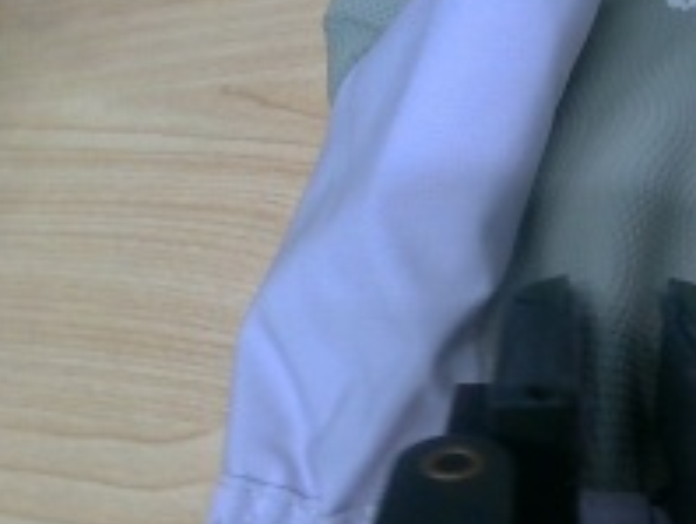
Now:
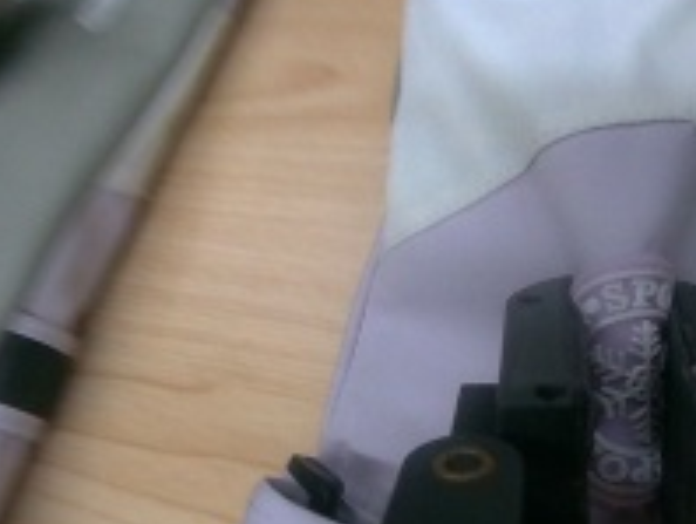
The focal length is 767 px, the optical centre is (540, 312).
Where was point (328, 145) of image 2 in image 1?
out of view
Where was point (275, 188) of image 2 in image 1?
out of view
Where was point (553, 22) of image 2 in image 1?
out of view
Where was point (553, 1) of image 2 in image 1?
out of view
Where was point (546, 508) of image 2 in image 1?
on the gripper
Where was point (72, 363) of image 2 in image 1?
out of view
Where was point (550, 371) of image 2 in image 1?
on the gripper
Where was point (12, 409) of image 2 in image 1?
out of view
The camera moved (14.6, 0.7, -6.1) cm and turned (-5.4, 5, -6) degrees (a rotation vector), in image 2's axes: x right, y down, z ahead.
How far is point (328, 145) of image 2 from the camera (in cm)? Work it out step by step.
Match in image 1: out of view, so can't triangulate
Estimated depth ≈ 20.9 cm
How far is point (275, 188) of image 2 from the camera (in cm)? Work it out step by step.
Match in image 1: out of view, so can't triangulate
Estimated depth ≈ 20.6 cm
